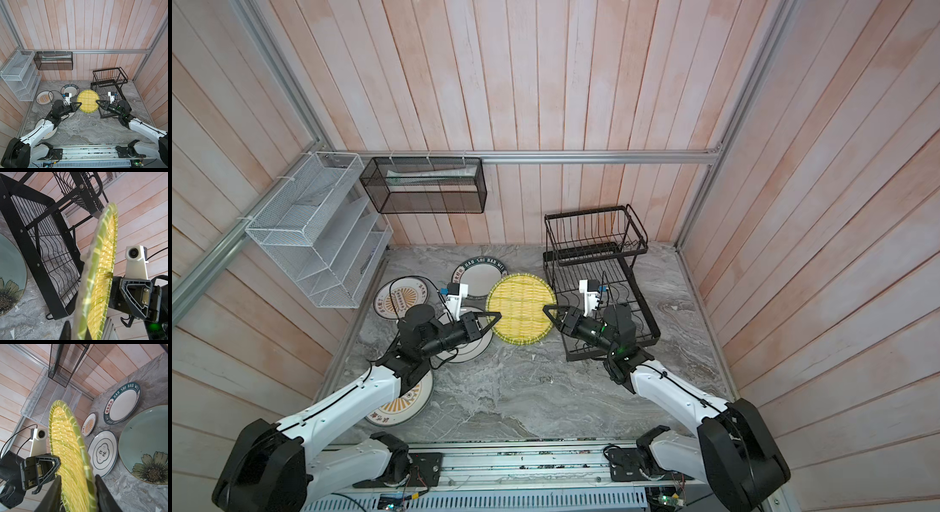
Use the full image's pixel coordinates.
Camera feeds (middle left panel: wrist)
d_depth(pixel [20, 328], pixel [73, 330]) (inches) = 7.2
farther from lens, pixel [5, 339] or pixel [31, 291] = pixel [31, 291]
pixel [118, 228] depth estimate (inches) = 29.5
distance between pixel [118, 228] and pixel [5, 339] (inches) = 28.4
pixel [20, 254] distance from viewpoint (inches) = 12.2
